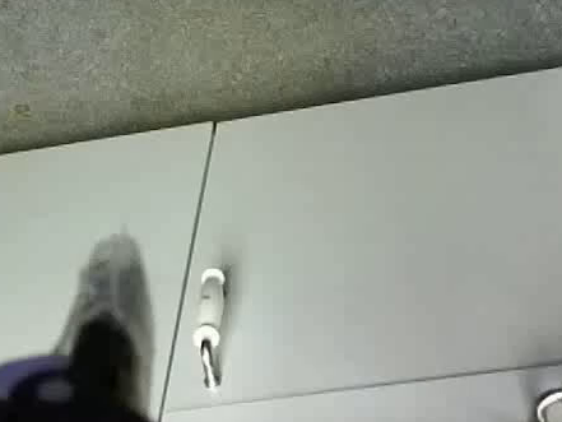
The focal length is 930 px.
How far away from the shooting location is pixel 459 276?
0.75 meters

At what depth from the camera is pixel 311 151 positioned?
1099mm

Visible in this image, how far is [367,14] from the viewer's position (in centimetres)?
125.7

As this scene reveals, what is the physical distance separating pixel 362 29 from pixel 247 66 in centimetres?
16.2

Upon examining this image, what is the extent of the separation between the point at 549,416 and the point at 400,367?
0.361 ft

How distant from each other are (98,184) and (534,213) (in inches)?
21.18

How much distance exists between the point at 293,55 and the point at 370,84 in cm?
11.2

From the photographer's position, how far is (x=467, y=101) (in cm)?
115.8

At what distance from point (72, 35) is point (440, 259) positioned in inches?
28.10

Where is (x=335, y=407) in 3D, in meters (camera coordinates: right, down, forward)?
(0.035, 0.128, 0.612)

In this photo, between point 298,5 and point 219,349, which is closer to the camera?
point 219,349

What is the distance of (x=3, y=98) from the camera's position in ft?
4.34

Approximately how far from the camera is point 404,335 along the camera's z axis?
0.68m

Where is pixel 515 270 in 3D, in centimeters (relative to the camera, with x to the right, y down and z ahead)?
(17.9, 4.6, 73.8)

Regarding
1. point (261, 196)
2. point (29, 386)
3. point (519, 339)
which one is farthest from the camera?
point (261, 196)

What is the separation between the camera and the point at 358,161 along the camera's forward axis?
103.8cm

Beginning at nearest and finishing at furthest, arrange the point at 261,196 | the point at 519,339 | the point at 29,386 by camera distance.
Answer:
1. the point at 29,386
2. the point at 519,339
3. the point at 261,196

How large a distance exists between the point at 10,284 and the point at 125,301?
798 millimetres

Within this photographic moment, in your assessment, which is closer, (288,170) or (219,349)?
(219,349)

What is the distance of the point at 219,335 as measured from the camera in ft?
2.33

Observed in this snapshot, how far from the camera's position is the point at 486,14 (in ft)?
4.11

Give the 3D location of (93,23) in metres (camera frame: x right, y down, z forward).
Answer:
(-0.259, -0.259, 1.275)

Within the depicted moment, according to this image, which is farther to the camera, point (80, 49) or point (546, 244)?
point (80, 49)
